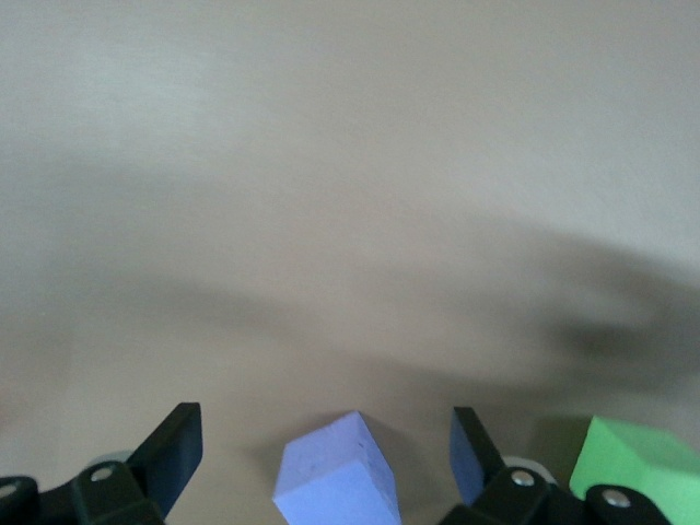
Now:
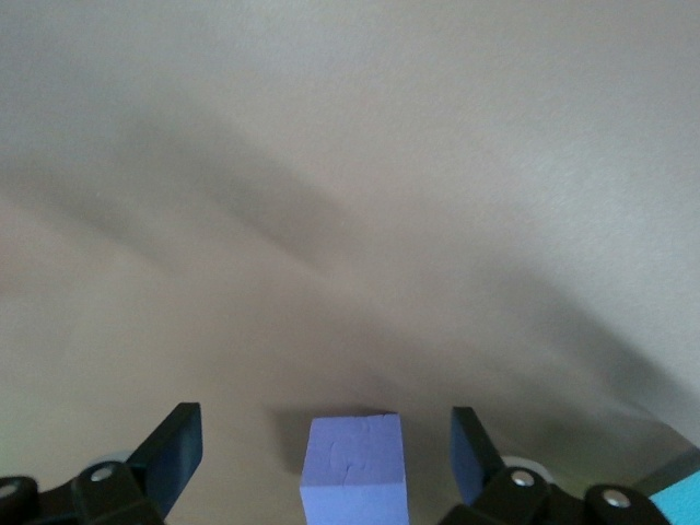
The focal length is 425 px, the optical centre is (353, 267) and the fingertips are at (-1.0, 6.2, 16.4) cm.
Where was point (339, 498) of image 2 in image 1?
[310, 496]
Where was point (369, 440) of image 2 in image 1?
[333, 439]
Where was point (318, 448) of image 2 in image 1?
[291, 463]
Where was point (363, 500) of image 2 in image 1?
[332, 489]
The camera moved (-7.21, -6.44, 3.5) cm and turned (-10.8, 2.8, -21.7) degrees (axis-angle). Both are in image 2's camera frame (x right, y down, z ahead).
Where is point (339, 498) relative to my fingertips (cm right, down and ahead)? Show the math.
Match in image 1: (310, 496)
Lens distortion: small
Corrected for the turn = (310, 496) rotated by (10.8, -2.8, 21.7) degrees = (231, 372)
Shift in y = 372 − 498 = -126 px
Pixels from centre = 372 − 267 = 105 px
Depth = (focal length × move down − pixels from centre × move ahead) / shift = (425 × (-6.44) − 105 × 3.5) / (-126) = (-2737 − 367.5) / (-126) = -3104.5 / (-126) = 24.6 cm
Right of the camera = (x − centre x) × depth / focal length = (339 − 353) × 24.6 / 425 = -0.8 cm
Down from the camera = (y − centre y) × depth / focal length = (498 − 267) × 24.6 / 425 = 13.4 cm
Offset = (right, down, depth) − fingertips = (-0.8, 13.4, 24.6) − (-1.0, 6.2, 16.4) = (0.2, 7.2, 8.2) cm
Between the fingers? no
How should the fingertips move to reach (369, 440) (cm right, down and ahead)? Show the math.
Match in image 1: (333, 439)
Lens distortion: small
Corrected for the turn = (333, 439) rotated by (10.8, -2.8, 21.7) degrees = (269, 332)
Shift in y = 332 − 440 = -108 px
Pixels from centre = 332 − 267 = 65 px
Depth = (focal length × move down − pixels from centre × move ahead) / shift = (425 × (-6.44) − 65 × 3.5) / (-108) = (-2737 − 227.5) / (-108) = -2964.5 / (-108) = 27.4 cm
Right of the camera = (x − centre x) × depth / focal length = (369 − 353) × 27.4 / 425 = 1.0 cm
Down from the camera = (y − centre y) × depth / focal length = (440 − 267) × 27.4 / 425 = 11.2 cm
Offset = (right, down, depth) − fingertips = (1.0, 11.2, 27.4) − (-1.0, 6.2, 16.4) = (2.0, 5.0, 11.0) cm
Between the fingers? no
